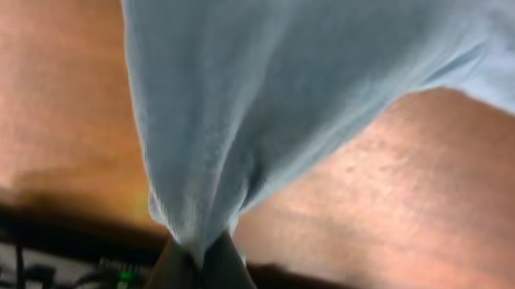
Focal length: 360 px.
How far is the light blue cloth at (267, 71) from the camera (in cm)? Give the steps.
Physical size ≈ 19.5 cm
Edges: (131, 87), (483, 48)
Apparent size = √((483 - 131)² + (87 - 48)²) = 354 px
Distance = focal length × physical size / apparent size = 360 × 19.5 / 354 = 19.8 cm
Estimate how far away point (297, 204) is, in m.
0.256
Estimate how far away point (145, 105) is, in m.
0.204
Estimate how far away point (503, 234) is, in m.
0.267
